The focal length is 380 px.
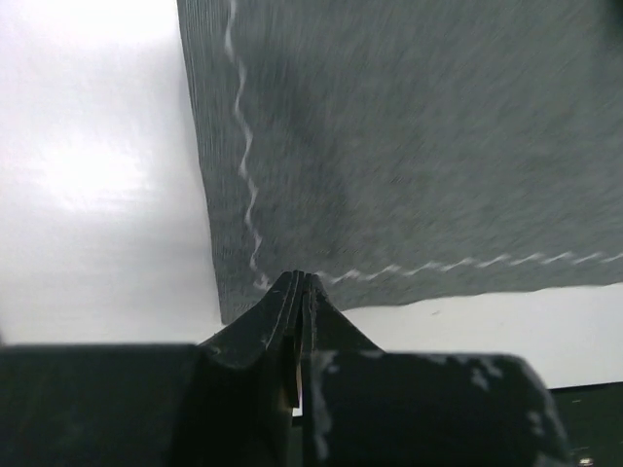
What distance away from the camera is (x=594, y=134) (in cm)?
18.1

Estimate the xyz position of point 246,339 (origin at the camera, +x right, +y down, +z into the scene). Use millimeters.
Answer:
(-15, 22, 82)

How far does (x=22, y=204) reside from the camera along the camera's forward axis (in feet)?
0.47

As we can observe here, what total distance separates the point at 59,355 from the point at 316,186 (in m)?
0.14

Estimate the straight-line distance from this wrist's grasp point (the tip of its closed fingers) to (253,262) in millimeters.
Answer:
33

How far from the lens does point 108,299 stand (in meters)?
0.17

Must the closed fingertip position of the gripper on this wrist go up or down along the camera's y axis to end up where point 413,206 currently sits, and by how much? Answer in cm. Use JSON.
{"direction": "up", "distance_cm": 3.0}

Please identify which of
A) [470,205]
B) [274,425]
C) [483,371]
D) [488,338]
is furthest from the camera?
[488,338]

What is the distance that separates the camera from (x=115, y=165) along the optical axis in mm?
143

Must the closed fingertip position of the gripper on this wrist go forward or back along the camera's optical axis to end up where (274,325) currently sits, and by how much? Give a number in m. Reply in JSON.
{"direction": "back", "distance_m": 0.059}

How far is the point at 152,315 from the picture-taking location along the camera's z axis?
0.571ft

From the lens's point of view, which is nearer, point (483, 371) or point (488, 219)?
point (483, 371)

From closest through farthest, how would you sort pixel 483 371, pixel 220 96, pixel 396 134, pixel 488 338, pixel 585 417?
pixel 483 371, pixel 220 96, pixel 396 134, pixel 488 338, pixel 585 417

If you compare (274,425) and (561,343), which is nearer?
(274,425)

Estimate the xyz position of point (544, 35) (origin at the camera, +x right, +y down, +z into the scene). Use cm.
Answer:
(9.5, -8.3, 15.5)

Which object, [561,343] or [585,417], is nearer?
[561,343]

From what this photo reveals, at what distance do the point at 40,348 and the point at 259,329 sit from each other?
0.185ft

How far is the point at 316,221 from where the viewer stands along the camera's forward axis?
171 millimetres

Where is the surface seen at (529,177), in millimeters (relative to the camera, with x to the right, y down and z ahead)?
(104, -29, 184)

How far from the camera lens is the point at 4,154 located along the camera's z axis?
0.13 metres

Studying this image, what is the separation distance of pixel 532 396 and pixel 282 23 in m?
0.14

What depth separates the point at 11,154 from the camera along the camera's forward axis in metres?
0.13

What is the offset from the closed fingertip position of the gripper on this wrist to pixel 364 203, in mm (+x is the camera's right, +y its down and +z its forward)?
(27, -31, 22)

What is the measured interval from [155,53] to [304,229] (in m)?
0.09

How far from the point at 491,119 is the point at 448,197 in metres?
0.04

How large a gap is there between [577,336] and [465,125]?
175 mm

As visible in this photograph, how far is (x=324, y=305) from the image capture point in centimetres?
10.5
